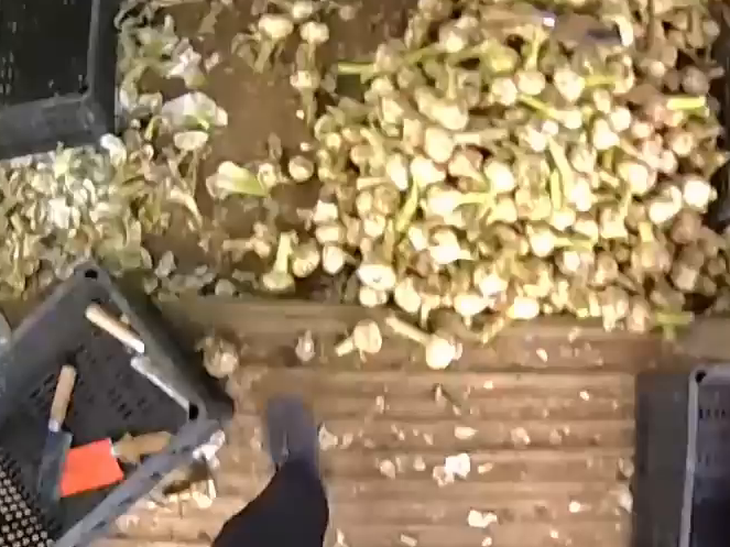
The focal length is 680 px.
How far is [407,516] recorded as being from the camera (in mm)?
1110

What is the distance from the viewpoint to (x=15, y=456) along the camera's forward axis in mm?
1145

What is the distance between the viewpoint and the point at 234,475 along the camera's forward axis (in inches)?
44.53

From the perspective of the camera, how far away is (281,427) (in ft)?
3.451

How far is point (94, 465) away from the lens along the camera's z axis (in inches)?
42.39

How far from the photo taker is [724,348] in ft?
3.705

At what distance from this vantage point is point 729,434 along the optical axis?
1087 mm
